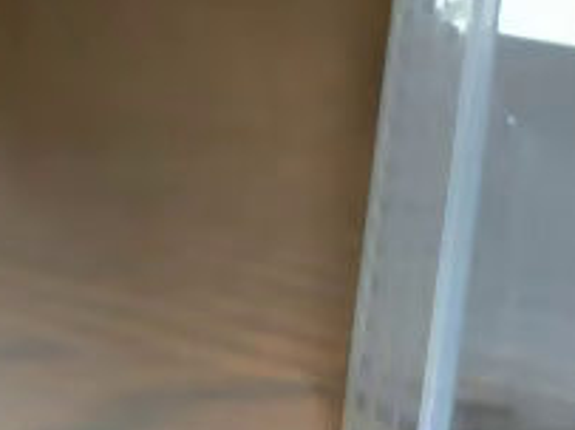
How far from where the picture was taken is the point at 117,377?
0.31 m

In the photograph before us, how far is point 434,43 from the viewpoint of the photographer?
0.29 meters

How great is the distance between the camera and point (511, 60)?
358 millimetres

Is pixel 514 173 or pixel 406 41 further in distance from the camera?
pixel 514 173

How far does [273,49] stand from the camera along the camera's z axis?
332 mm

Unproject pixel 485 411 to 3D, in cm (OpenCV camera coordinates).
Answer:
(7.2, 7.3, 35.6)

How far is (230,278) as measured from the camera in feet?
1.07

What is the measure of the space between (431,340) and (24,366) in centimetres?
13.7

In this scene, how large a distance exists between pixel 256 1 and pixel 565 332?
0.17 meters

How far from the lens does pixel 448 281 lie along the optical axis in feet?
0.84

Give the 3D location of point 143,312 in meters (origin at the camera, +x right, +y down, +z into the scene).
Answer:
(-0.051, 0.034, 0.317)

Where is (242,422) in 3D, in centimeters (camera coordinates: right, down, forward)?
(-1.7, 7.4, 32.8)

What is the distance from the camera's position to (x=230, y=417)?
1.073ft

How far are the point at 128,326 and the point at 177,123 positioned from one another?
7.3cm

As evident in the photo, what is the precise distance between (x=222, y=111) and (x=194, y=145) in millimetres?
16

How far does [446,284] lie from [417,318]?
1.9 cm

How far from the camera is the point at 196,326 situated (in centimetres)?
32.3

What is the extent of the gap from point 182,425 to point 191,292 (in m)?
0.05

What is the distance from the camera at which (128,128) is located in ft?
1.03
